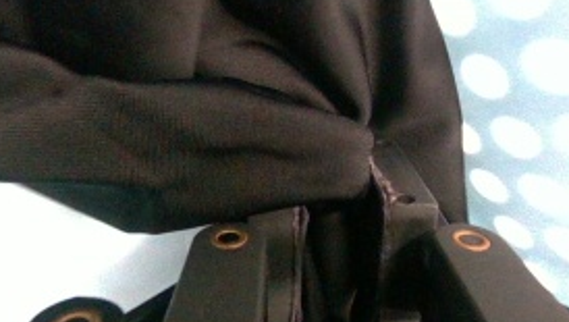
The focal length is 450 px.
Pick the nearer of the spot at [528, 25] and the spot at [115, 167].

the spot at [115, 167]

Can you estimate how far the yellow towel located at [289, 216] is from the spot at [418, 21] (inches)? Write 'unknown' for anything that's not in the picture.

unknown

